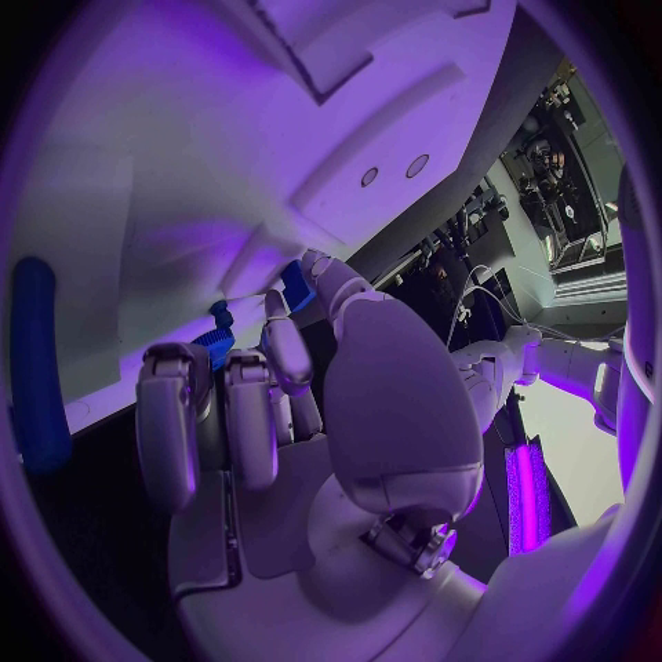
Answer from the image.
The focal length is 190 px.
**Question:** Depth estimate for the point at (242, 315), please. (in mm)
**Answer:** 171

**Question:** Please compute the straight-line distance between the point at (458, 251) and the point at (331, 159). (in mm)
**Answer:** 773

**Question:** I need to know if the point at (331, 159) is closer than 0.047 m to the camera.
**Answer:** no

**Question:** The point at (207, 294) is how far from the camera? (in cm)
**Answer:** 10.7

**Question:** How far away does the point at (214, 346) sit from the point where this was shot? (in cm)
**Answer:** 15.5

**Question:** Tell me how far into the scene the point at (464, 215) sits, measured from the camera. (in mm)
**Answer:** 524

